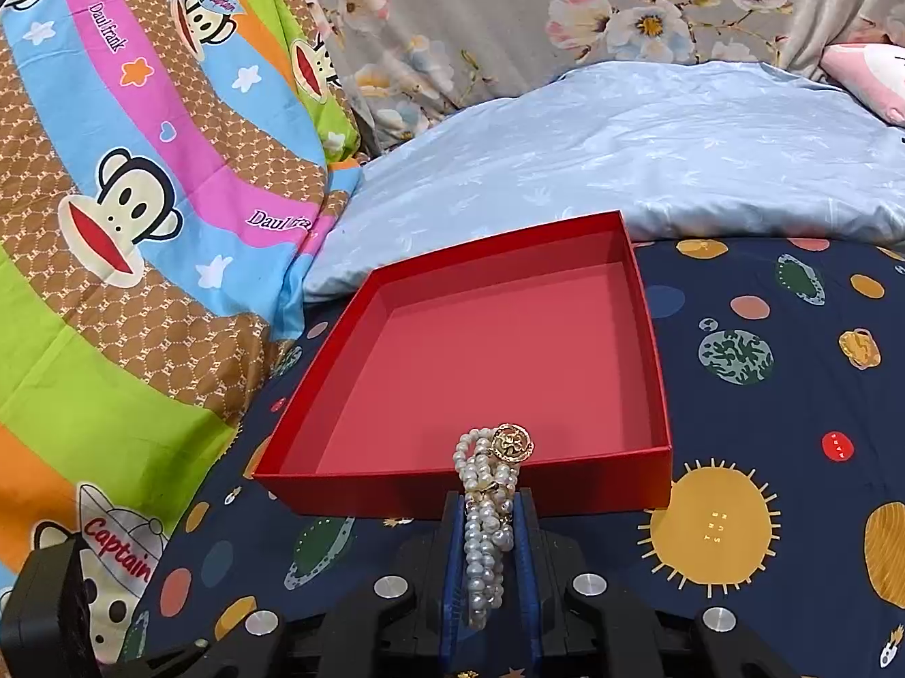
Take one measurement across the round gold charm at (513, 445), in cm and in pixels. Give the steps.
True span ≈ 1.4 cm
Edge pixels: (496, 428), (527, 459)
Span in pixels = √((527 − 496)² + (459 − 428)²) = 44 px
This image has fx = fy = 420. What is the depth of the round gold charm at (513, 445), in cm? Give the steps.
Depth = focal length × true span ÷ span in pixels = 420 × 1.4 ÷ 44 = 13.4 cm
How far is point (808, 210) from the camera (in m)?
0.27
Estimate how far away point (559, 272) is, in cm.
35.9
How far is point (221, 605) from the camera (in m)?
0.23
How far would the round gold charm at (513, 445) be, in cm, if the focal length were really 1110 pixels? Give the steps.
Depth = focal length × true span ÷ span in pixels = 1110 × 1.4 ÷ 44 = 35.3 cm
